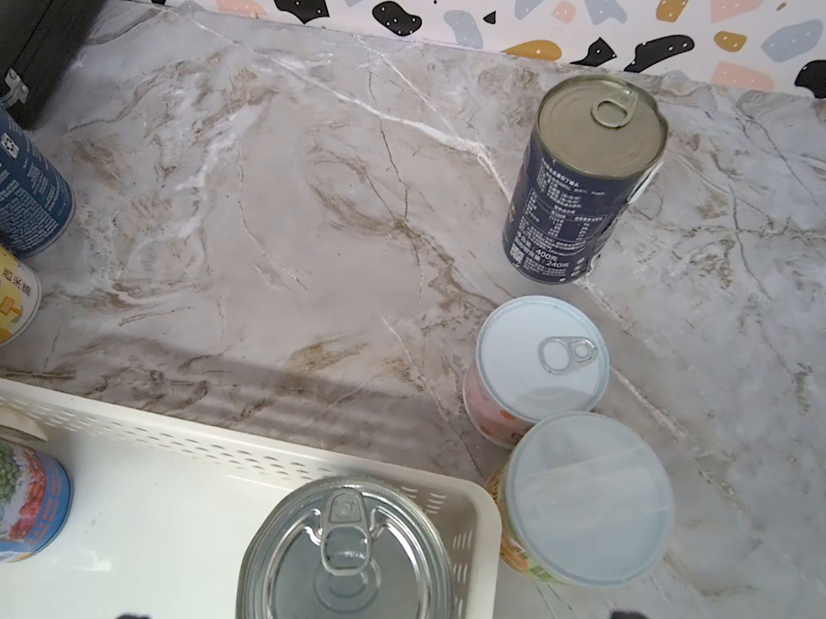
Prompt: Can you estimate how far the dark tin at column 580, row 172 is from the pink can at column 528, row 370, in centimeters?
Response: 10.7 centimeters

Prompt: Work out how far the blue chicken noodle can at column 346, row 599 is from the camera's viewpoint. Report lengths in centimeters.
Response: It's about 18.7 centimeters away.

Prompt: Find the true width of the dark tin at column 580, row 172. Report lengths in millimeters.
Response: It's about 70 millimeters across.

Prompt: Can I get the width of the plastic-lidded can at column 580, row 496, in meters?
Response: Around 0.079 meters across.

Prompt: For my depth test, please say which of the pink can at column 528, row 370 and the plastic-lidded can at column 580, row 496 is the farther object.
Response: The pink can is further.

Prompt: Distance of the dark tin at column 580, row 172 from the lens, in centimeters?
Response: It's roughly 26.6 centimeters from the lens.

